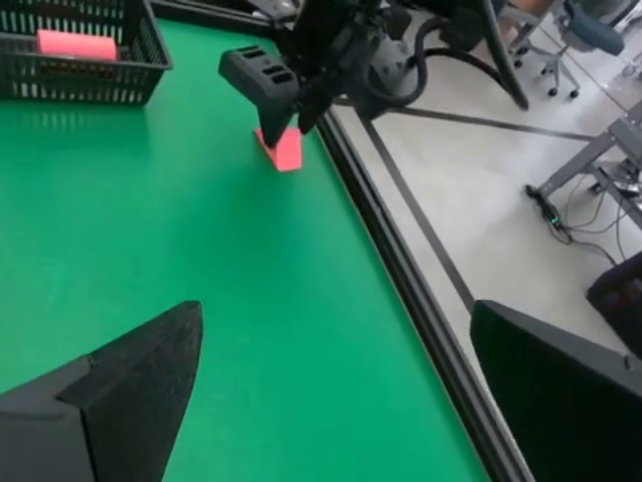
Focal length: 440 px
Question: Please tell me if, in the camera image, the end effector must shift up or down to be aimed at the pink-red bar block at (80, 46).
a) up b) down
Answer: a

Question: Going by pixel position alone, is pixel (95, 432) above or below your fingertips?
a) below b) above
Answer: a

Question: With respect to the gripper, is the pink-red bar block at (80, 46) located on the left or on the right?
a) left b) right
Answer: a

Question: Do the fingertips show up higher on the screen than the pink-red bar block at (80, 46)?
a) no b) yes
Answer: a

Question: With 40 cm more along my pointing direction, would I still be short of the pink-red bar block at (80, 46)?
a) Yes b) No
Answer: b

